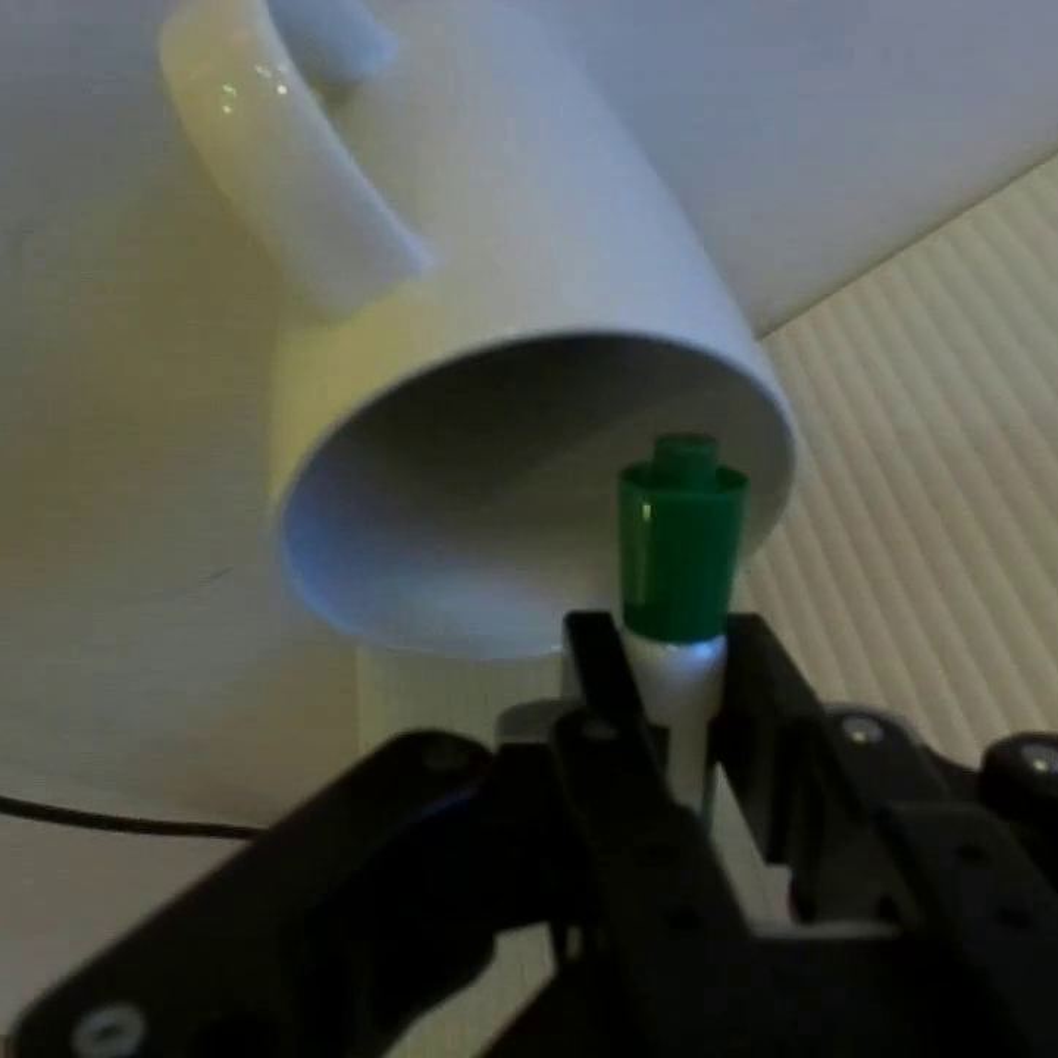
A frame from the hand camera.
Width across the green-capped marker, please.
0.7 inches
From the image, estimate how long the green-capped marker really is.
A: 0.7 inches
B: 1.2 inches
B: 1.2 inches
